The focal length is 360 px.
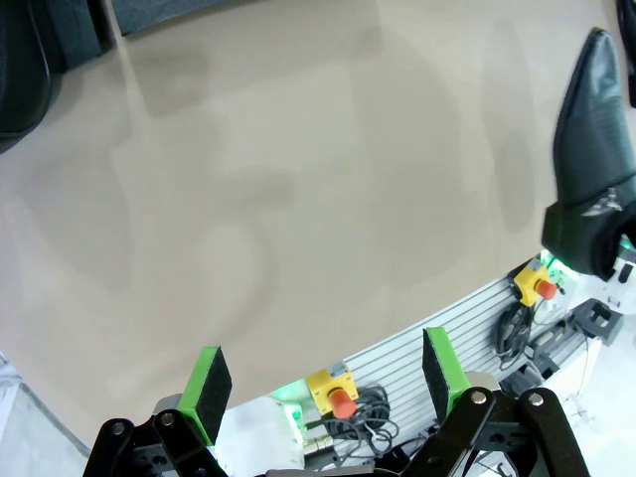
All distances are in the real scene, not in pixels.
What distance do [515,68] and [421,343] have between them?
534 millimetres

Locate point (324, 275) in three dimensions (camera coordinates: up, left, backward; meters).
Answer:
(-0.033, -0.006, -0.378)

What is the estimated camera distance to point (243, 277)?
345 millimetres

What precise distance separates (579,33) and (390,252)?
47.3 centimetres

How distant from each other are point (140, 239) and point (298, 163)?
6.24 inches

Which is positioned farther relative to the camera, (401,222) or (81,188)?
(401,222)

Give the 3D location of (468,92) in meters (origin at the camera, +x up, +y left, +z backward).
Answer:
(0.170, -0.168, -0.356)

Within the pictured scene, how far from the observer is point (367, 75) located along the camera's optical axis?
1.021 feet

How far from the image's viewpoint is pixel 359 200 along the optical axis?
0.36 m

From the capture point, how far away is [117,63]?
0.23 metres

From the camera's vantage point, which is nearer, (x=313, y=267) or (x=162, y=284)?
(x=162, y=284)

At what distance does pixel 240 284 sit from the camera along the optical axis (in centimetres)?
34.7

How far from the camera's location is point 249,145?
30.0 cm

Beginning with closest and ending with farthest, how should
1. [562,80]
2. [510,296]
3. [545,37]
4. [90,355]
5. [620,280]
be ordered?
[90,355], [545,37], [562,80], [620,280], [510,296]

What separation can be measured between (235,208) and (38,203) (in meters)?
0.18

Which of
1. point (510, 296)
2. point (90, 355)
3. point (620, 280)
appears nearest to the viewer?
point (90, 355)

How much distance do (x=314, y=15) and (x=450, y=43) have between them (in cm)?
15.5

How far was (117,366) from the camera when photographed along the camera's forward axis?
12.94 inches

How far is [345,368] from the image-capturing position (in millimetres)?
587

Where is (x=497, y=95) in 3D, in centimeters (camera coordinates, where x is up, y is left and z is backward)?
(17.9, -21.5, -37.2)

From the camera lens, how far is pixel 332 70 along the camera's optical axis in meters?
0.30

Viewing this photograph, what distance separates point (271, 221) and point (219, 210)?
0.167ft
